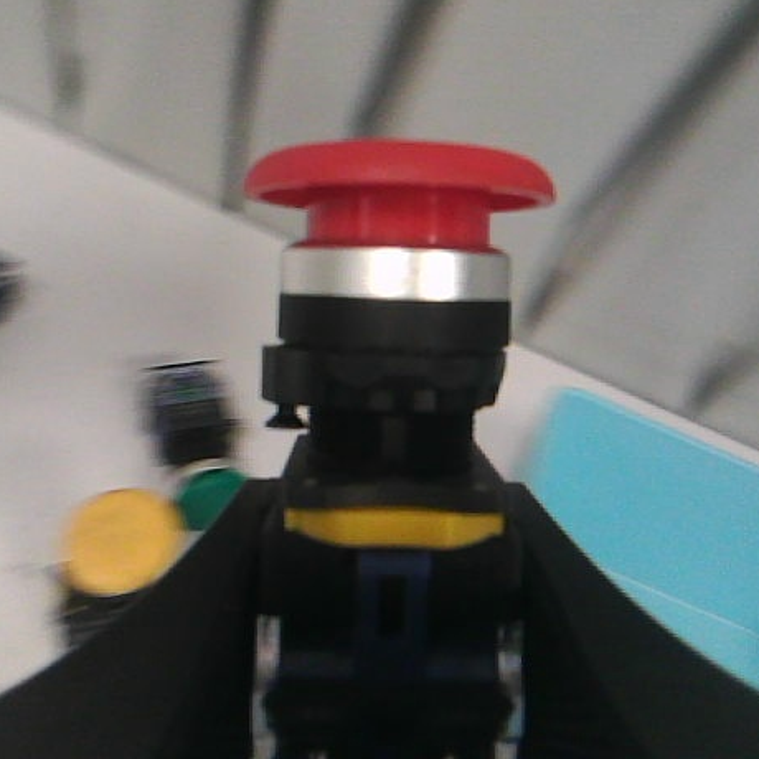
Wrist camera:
What is the longest measurement of the red cap at <408, 193>? I need it in centimeters. Use a full sentence.

The longest side of the red cap at <408, 193> is approximately 4 centimetres.

